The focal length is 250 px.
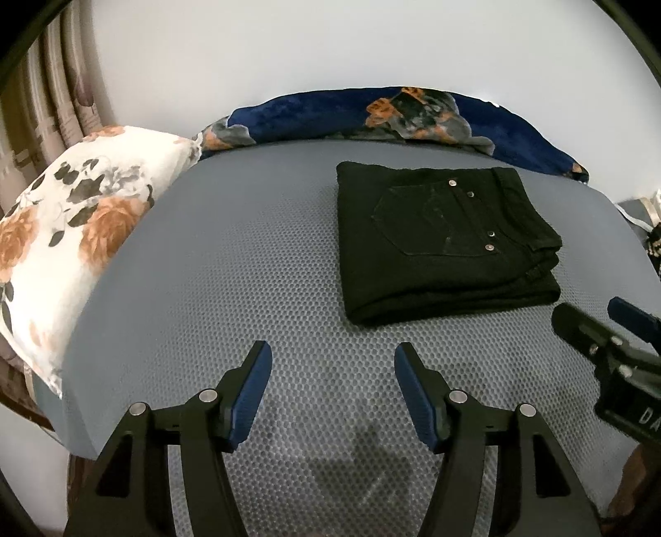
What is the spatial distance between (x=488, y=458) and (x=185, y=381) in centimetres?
27.2

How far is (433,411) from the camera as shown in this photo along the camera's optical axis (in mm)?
70

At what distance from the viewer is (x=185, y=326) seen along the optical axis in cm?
23.2

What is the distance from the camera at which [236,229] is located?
1.055 ft

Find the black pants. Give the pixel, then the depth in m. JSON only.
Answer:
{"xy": [438, 244], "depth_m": 0.246}

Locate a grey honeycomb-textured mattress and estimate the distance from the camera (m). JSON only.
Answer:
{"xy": [231, 256], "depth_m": 0.290}

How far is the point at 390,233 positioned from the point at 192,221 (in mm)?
294

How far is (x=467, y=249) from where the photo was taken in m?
0.236

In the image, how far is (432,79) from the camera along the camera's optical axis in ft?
1.354

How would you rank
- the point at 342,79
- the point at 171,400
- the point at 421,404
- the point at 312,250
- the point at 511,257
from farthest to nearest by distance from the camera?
the point at 342,79, the point at 312,250, the point at 511,257, the point at 171,400, the point at 421,404

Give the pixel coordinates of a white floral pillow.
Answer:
(70, 223)

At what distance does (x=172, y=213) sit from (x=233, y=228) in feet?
0.520

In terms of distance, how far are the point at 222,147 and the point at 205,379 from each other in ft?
1.740

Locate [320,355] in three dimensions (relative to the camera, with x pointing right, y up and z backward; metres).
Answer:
(-0.008, -0.065, -0.208)

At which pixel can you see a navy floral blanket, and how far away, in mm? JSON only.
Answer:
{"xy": [393, 116], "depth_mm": 427}

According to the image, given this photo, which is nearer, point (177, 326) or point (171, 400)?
point (171, 400)

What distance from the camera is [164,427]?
6.1cm

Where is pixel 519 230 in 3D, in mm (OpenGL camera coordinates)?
(219, 56, -231)

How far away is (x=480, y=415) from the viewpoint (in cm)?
6.2

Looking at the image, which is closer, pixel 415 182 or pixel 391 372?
pixel 391 372

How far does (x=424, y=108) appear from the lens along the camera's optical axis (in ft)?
1.344
